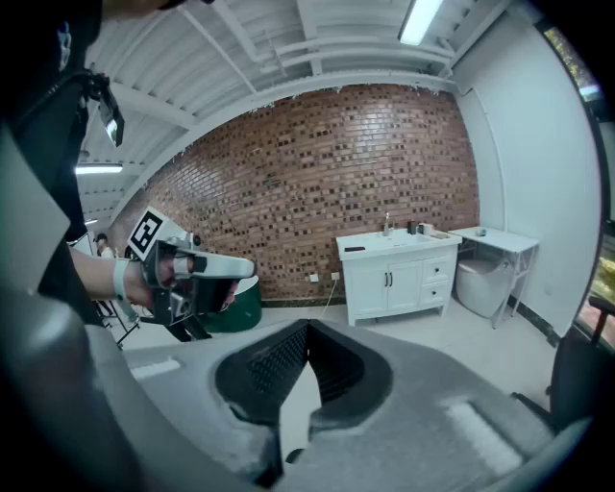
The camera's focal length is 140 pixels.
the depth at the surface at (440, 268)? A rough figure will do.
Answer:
96 cm.
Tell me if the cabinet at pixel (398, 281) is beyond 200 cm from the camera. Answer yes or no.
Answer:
No.
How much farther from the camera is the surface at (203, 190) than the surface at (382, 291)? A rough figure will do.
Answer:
51 cm.
